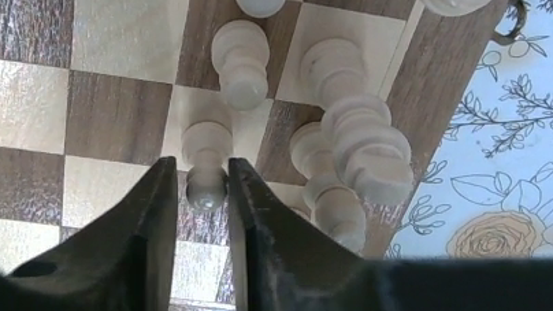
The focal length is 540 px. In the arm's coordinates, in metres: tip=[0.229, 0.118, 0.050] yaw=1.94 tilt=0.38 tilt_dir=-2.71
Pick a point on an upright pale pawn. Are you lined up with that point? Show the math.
Upright pale pawn: at (204, 147)
Going straight down, the gripper lands at: (198, 174)
Error right in the image ≈ 0.001 m
Error up in the image ≈ 0.003 m
Image right, in the arm's axes = (cos(yaw), sin(yaw)) = (cos(1.94), sin(1.94)) = (-0.361, 0.933)
Image up, in the arm's axes = (-sin(yaw), cos(yaw)) = (-0.933, -0.361)
Move = error right × image right + error up × image up = 0.001 × (-0.361, 0.933) + 0.003 × (-0.933, -0.361) = (-0.003, 0.000) m
Goal = tip + move = (0.229, 0.118) + (-0.003, 0.000) = (0.226, 0.118) m
Length of the move = √((-0.003)² + 0.000²) = 0.003 m
Lined up (within 0.02 m)? 0.003 < 0.02, so yes
